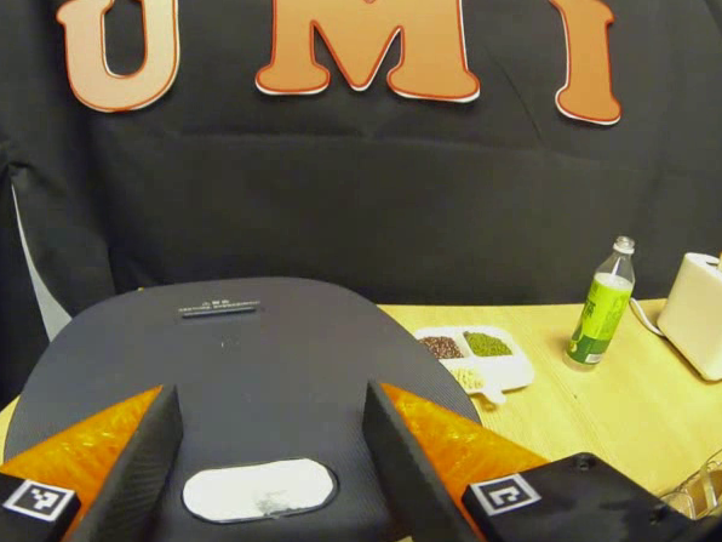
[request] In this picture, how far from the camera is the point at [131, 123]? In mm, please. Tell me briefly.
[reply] The estimated depth of the point at [131, 123] from the camera is 587 mm.
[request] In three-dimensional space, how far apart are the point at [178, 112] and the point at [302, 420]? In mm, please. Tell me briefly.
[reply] Taking depth into account, the point at [178, 112] and the point at [302, 420] are 648 mm apart.
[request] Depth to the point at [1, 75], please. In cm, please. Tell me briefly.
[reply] The camera is separated from the point at [1, 75] by 48.0 cm.
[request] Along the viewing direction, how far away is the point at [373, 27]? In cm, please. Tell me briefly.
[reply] The point at [373, 27] lies at roughly 50.8 cm from the camera.
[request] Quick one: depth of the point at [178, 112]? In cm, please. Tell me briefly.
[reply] The estimated depth of the point at [178, 112] from the camera is 57.8 cm.
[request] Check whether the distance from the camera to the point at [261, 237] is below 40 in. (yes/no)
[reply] Yes.
